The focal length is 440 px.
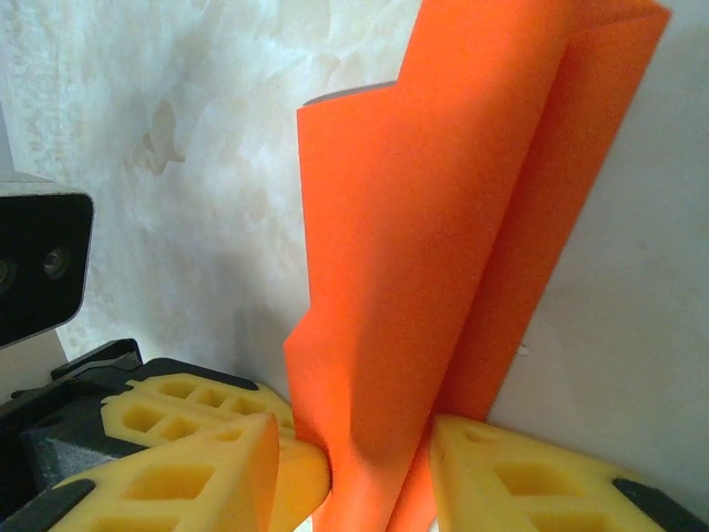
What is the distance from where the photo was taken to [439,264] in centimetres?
7.7

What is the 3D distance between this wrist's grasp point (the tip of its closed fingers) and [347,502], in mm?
34

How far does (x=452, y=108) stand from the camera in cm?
6.9

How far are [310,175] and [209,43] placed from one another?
0.07 meters

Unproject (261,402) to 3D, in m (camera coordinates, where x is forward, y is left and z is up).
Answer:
(0.138, 0.029, -0.042)

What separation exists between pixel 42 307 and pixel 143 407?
0.141 feet

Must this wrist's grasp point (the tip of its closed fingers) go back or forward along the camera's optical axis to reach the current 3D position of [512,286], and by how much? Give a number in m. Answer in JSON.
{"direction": "back", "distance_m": 0.017}

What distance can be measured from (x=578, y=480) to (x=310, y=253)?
0.07m

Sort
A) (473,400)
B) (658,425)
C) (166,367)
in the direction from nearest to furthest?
(658,425), (473,400), (166,367)

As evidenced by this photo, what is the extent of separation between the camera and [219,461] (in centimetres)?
7.0

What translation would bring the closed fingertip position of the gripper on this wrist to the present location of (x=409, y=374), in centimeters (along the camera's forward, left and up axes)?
(-0.5, -1.0, 1.4)

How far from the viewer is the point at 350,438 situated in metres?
0.11

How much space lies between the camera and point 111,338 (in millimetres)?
316

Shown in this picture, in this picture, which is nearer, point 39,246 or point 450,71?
point 450,71

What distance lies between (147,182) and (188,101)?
6.2 centimetres

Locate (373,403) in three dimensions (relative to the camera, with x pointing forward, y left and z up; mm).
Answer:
(98, -4, -30)

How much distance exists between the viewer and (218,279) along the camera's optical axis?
166 mm

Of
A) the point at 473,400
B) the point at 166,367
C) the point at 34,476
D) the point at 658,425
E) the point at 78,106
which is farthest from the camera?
the point at 78,106

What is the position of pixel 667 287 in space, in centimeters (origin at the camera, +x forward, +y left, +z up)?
(6.1, -4.4, -0.2)

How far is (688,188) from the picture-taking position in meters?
0.06

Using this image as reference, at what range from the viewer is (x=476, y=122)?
0.217 ft

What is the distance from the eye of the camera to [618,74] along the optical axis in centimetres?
6.0

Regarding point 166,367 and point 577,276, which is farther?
point 166,367

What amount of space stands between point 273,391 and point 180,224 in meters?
0.09

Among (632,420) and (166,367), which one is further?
(166,367)

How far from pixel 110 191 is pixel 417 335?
0.24 meters

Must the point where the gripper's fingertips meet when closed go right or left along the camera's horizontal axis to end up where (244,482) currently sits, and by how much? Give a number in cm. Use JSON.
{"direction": "left", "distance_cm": 1.8}
